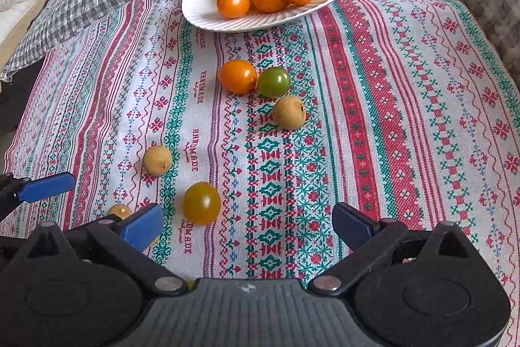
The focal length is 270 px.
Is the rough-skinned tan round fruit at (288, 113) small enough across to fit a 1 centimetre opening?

no

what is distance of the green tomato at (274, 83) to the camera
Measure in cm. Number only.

21.1

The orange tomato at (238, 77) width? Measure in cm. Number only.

3.1

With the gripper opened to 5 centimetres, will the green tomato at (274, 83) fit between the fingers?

yes

